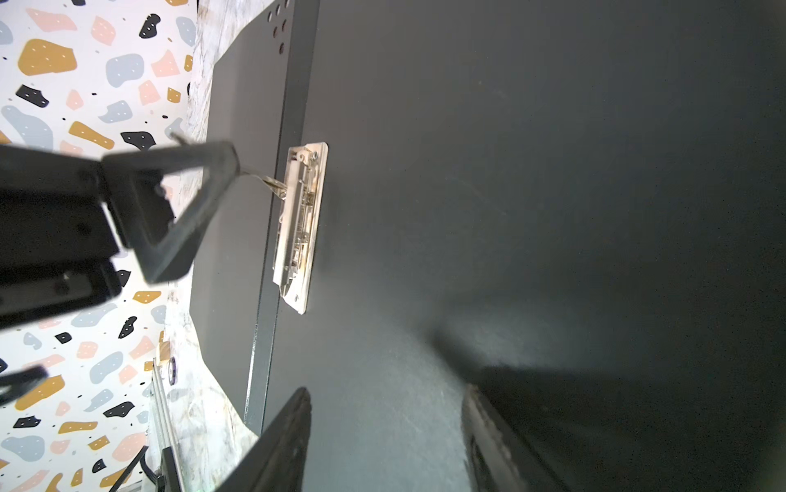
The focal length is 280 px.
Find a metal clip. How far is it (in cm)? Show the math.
Pixel: (299, 190)
Edge pixels: (279, 285), (298, 147)
Size in the image = √((298 − 279)² + (285 − 147)²) = 139 px
True size ≈ 8.6 cm
Distance from the camera = focal length × true size / size in the image = 280 × 8.6 / 139 = 17.3 cm
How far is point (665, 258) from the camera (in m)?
0.065
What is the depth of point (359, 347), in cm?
13.7
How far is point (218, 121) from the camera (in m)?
0.322
